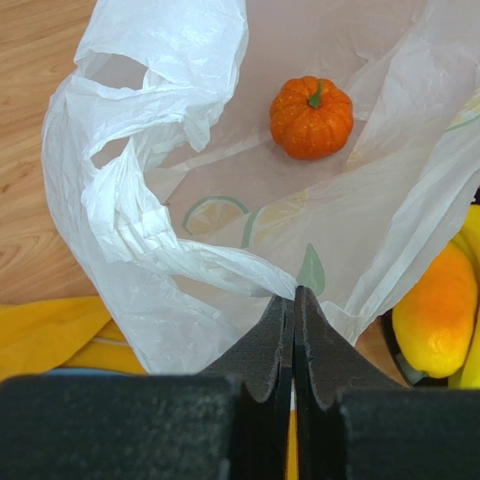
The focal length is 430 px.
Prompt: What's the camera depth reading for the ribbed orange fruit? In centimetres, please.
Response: ~39.7 centimeters

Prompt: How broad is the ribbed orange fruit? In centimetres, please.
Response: ~7.9 centimeters

